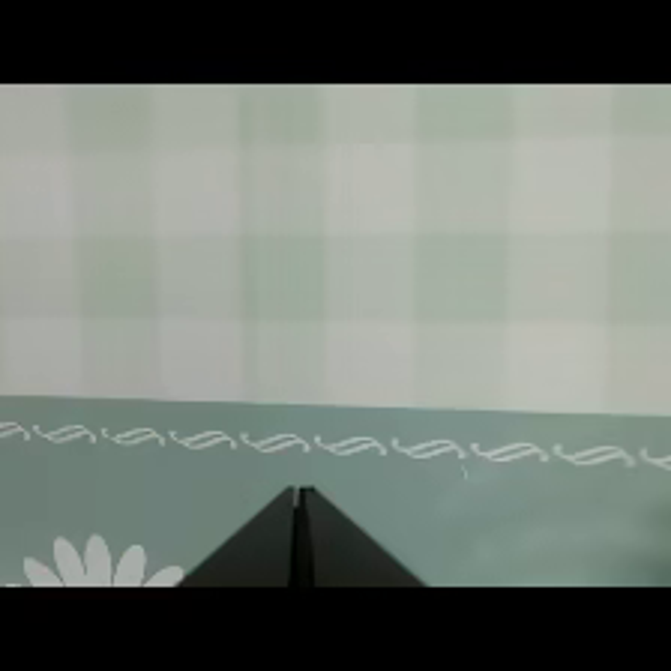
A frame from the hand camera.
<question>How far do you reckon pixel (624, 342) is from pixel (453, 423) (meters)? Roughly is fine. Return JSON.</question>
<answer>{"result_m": 0.08}</answer>
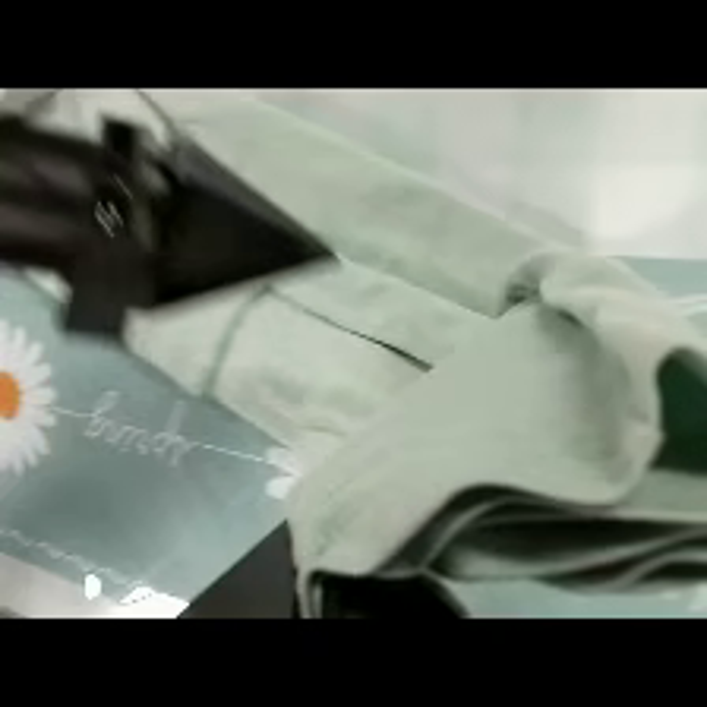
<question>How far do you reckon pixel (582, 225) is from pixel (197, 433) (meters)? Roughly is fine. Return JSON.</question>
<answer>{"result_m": 0.27}</answer>
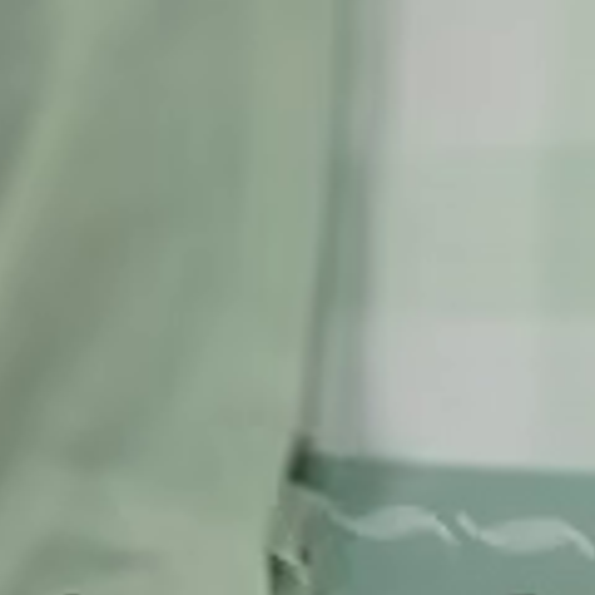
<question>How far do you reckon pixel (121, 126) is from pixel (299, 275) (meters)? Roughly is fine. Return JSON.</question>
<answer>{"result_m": 0.06}</answer>
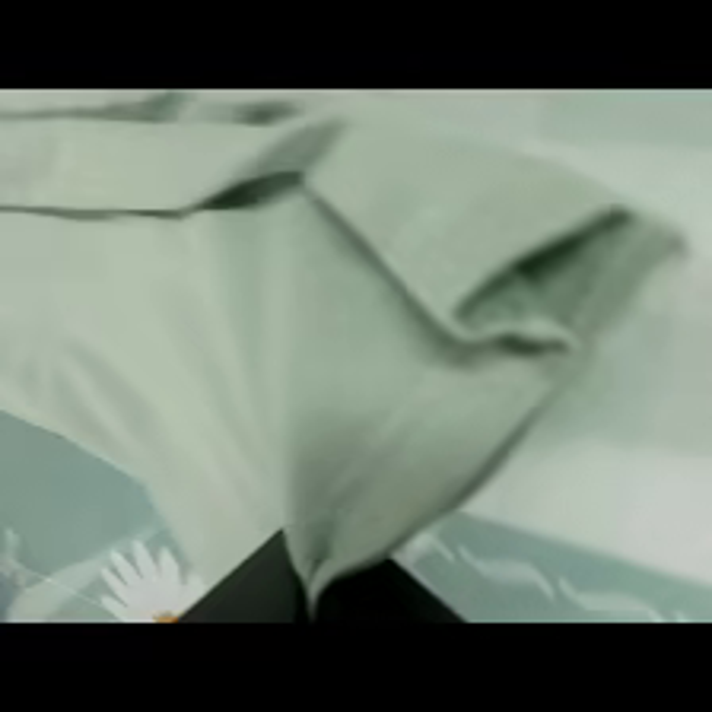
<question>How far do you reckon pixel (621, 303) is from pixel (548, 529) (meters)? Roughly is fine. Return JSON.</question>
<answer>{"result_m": 0.08}</answer>
